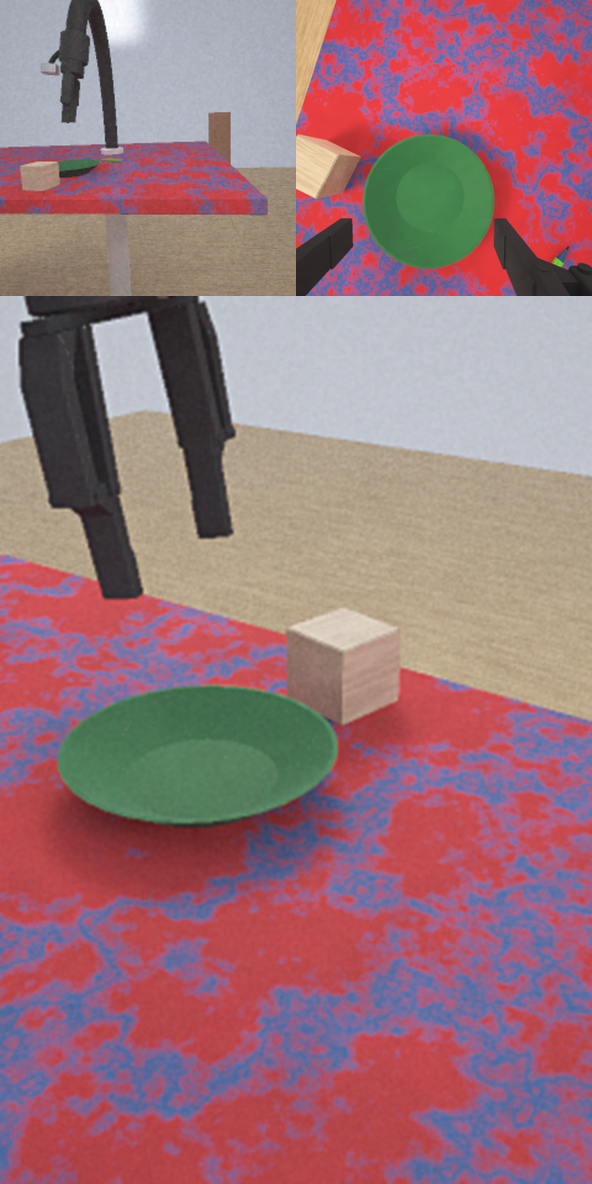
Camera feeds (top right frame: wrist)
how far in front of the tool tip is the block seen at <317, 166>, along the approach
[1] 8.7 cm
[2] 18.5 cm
[1] 8.7 cm

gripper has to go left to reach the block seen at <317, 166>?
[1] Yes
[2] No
[1] Yes

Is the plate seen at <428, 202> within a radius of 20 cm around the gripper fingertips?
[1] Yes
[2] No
[1] Yes

